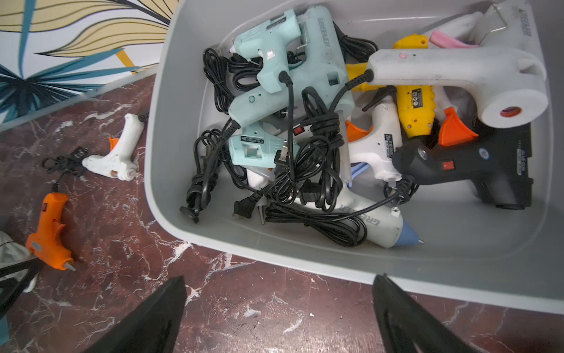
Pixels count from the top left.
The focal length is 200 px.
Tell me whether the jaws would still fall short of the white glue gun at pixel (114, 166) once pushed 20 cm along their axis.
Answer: Yep
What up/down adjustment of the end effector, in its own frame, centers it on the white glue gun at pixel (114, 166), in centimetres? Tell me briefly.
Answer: Shift 5.4 cm down.
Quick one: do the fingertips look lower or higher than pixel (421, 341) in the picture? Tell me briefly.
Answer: In the picture, the fingertips appear higher than pixel (421, 341).
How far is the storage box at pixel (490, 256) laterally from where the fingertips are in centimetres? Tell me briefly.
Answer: For the storage box: 22.5 cm to the right.
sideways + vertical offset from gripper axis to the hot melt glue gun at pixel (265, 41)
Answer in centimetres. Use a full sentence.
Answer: It's 1.7 cm to the left and 11.5 cm up in the gripper's frame.
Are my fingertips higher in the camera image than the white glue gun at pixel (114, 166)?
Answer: Nope.
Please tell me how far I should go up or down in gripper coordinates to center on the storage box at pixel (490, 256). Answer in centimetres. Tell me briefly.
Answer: You'd move 7.9 cm down.
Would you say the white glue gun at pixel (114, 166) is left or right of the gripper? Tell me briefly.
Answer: The white glue gun at pixel (114, 166)? left.
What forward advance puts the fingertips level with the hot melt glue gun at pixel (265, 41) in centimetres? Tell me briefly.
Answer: Approx. 22.6 cm.
